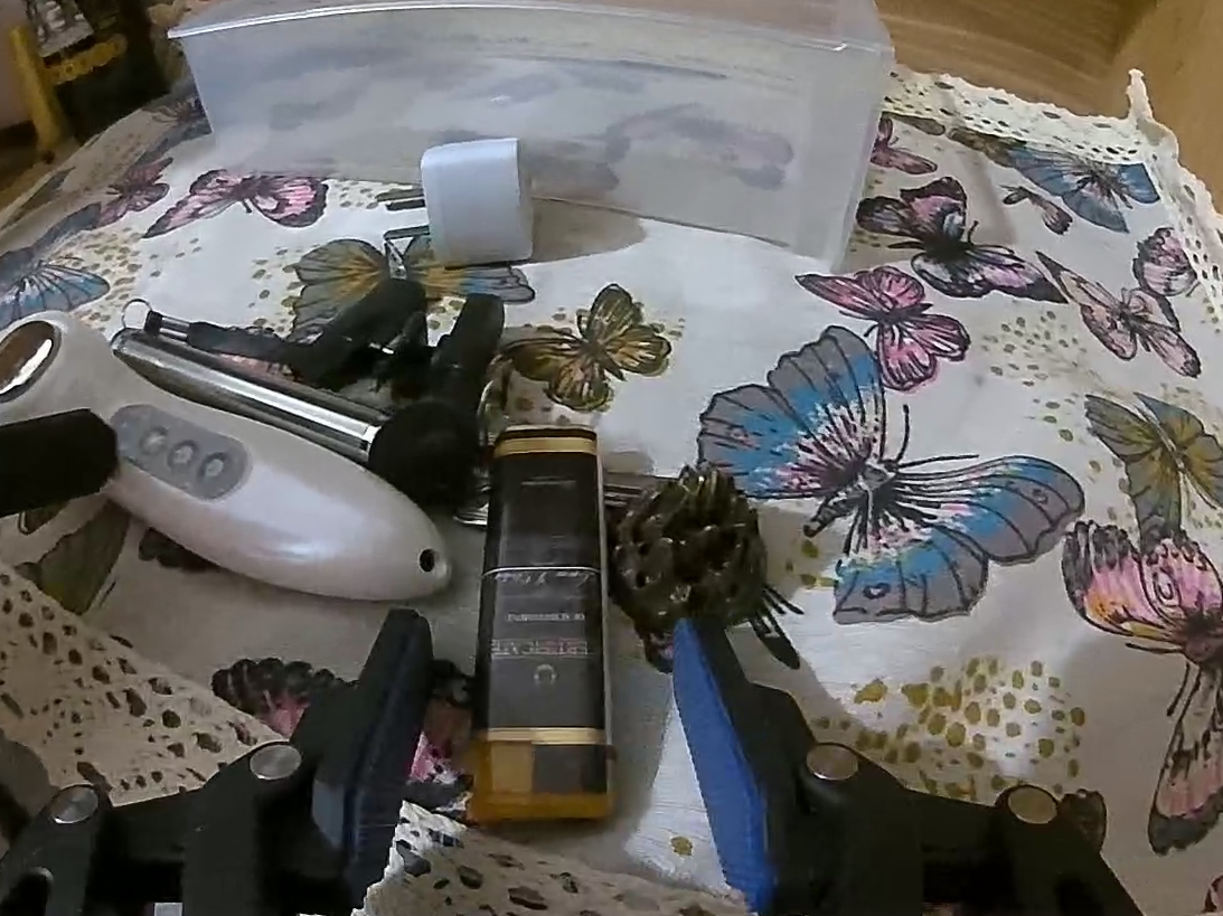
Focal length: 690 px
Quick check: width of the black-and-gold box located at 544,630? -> around 0.9 in
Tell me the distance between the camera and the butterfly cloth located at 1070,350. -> around 6.8 in
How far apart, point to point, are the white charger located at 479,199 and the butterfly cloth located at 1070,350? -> around 7.5 in
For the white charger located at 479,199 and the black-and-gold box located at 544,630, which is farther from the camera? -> the white charger
